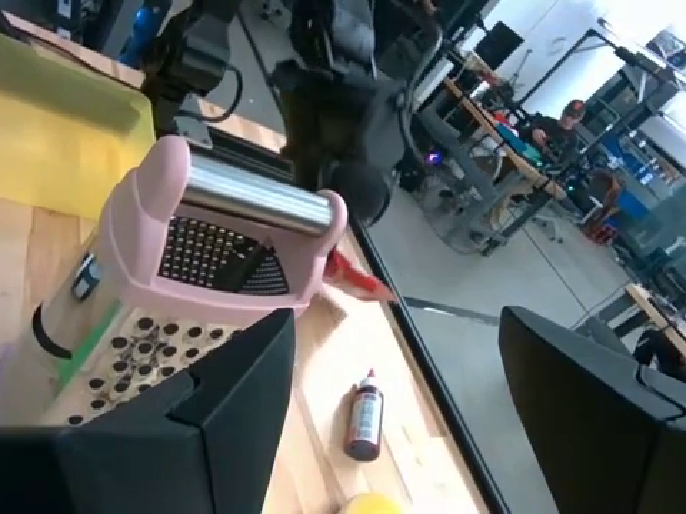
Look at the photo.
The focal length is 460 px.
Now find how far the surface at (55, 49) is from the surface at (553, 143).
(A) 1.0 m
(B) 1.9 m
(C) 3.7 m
(C)

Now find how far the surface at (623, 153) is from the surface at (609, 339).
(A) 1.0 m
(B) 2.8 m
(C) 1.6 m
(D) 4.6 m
(B)

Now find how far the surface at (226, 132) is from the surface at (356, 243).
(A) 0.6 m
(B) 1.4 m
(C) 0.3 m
(C)

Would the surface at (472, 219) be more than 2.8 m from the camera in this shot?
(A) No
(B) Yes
(B)

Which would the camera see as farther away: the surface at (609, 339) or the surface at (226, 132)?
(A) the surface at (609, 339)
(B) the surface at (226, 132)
(A)

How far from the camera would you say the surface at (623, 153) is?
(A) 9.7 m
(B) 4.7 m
(B)

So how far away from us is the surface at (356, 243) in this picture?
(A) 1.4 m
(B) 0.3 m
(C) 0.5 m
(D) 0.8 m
(D)

